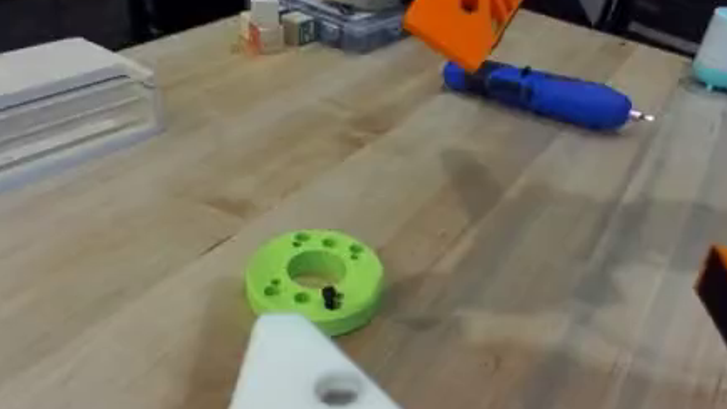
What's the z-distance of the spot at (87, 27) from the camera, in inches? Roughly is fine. 118
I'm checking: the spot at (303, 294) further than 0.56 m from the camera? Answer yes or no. no
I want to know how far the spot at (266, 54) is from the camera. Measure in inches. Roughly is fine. 29
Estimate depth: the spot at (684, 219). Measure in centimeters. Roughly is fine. 51
